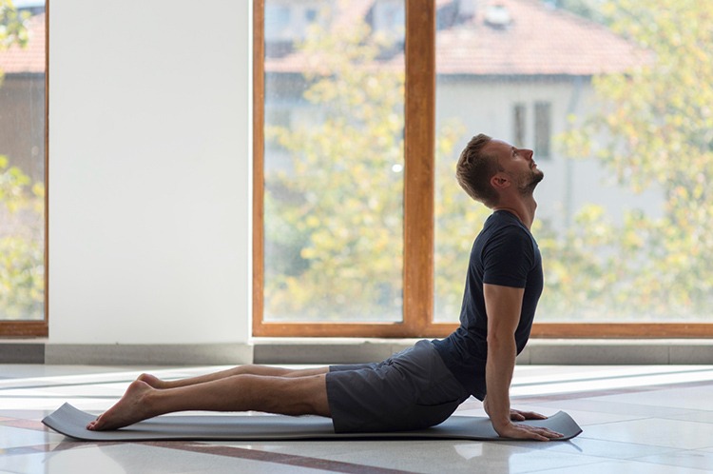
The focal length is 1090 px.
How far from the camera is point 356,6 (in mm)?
6801

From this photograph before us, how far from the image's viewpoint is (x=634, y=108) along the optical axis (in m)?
6.93

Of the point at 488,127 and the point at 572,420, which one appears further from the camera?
the point at 488,127

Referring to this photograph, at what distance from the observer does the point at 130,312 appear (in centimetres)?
645

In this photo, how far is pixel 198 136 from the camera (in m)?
6.44

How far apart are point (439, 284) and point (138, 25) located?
240 centimetres

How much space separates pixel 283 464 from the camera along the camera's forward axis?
118 inches

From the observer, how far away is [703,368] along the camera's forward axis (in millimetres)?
6289

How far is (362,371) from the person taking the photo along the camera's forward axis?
345 centimetres

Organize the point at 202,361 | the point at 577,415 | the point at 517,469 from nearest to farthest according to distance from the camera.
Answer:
the point at 517,469 < the point at 577,415 < the point at 202,361

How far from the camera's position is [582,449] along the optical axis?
3275 millimetres

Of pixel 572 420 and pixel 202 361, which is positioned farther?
pixel 202 361

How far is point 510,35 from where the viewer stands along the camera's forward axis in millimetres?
6875

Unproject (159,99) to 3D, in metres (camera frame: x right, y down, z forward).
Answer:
(-1.16, -0.81, 6.43)

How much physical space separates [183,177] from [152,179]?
0.61ft

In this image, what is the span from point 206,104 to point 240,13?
57 cm

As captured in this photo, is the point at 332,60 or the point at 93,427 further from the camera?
the point at 332,60

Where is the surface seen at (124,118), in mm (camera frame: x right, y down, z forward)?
(-1370, -697, 6426)

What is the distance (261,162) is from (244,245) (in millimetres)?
582

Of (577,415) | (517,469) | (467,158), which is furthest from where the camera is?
(577,415)

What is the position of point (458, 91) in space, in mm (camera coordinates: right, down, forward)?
(638, -905, 6809)

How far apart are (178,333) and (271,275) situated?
695 mm

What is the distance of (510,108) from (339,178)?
1.16m
